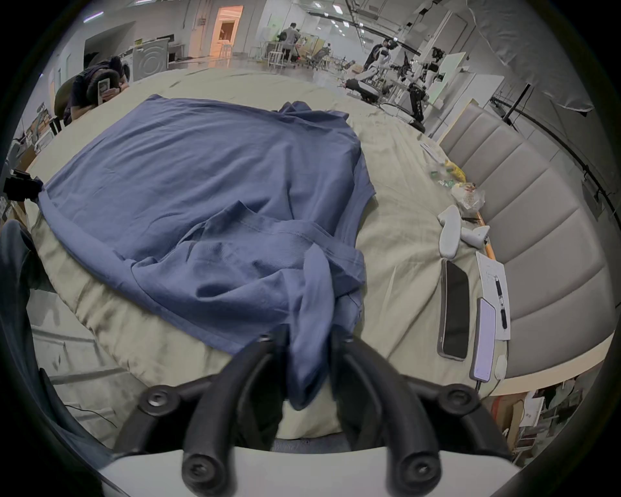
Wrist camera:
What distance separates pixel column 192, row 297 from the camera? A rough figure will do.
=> 5 inches
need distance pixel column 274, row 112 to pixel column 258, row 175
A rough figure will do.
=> 9 inches
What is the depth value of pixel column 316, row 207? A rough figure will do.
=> 9 inches
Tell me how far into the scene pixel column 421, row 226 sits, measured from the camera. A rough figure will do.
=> 12 inches
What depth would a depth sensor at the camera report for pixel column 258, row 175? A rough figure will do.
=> 9 inches
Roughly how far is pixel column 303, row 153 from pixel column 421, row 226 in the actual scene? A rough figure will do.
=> 10 inches
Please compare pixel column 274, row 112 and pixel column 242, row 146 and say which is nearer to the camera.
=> pixel column 242, row 146
